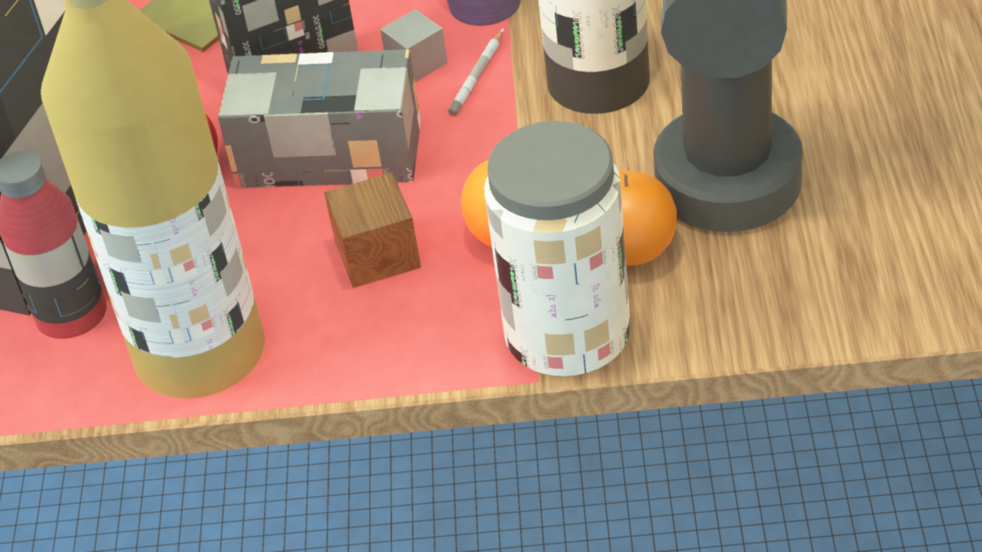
Question: Which sits in front relative to the camera, the surface at 495,551 or the pen seen at 475,74?
a) the surface at 495,551
b) the pen seen at 475,74
Answer: b

Question: distance from camera to the box seen at 321,118?
a) 0.86 meters
b) 0.55 meters
c) 1.35 meters
Answer: c

Question: What's the length of the vector from the surface at 651,342 to the bottle seen at 47,250?
a) 0.39 meters
b) 0.58 meters
Answer: a

Question: what's the gap in depth from the bottle seen at 47,250 to the cube seen at 417,41
a) 0.11 meters
b) 0.33 meters
c) 0.19 meters
Answer: c

Question: Along the viewing direction, how far away is the surface at 546,11?
a) 1.37 meters
b) 7.78 meters
c) 4.36 meters
d) 2.45 meters
Answer: a

